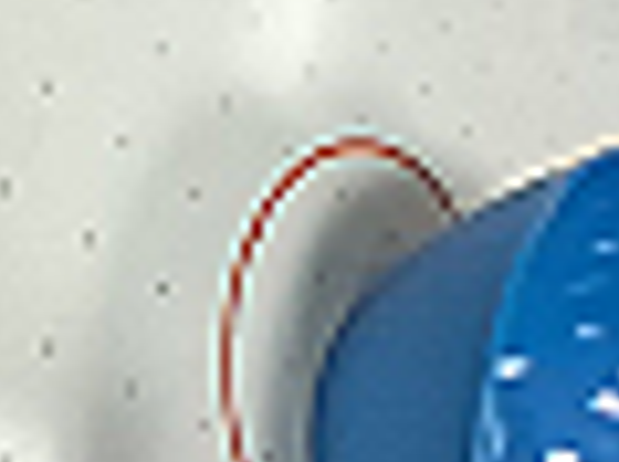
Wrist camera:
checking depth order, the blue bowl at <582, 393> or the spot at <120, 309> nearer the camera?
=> the spot at <120, 309>
